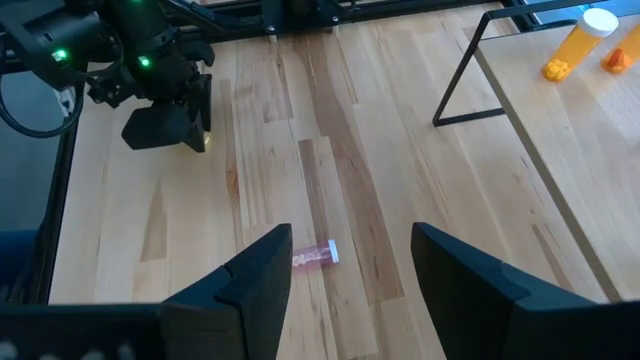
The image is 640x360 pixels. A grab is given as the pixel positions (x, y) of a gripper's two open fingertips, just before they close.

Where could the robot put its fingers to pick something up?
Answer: [[324, 231], [336, 277]]

